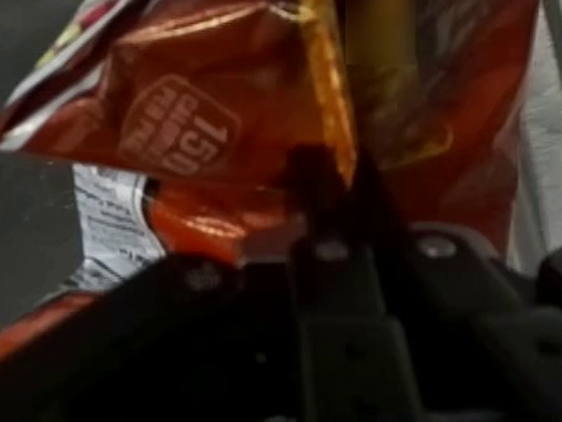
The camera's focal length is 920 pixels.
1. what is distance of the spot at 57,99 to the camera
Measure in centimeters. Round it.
roughly 16 cm
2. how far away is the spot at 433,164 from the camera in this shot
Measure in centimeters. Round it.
roughly 17 cm
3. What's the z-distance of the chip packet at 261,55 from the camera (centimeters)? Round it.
roughly 16 cm
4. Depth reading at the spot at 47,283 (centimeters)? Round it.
roughly 53 cm
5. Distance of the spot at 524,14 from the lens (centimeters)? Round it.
roughly 16 cm
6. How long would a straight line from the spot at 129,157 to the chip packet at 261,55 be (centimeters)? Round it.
roughly 3 cm
